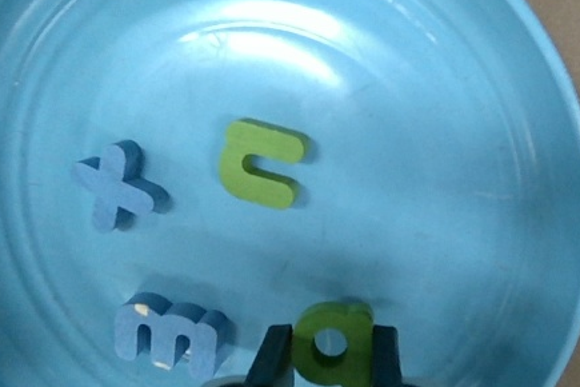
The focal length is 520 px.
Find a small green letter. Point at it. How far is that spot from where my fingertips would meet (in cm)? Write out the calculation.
Where the fingertips would meet: at (330, 376), depth ≈ 16.4 cm
Small green letter: at (250, 138), depth ≈ 15.0 cm
Ahead = object depth − fingertip depth = 15.0 − 16.4 = -1.4 cm
Right of the fingertips ≈ -2.3 cm
Down from the fingertips ≈ -7.5 cm
Total distance = √(ahead² + right² + down²) = √((-1.4)² + (-2.3)² + (-7.5)²) = 8.0 cm
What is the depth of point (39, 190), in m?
0.168
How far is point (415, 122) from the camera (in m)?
0.152
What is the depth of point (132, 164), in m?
0.161
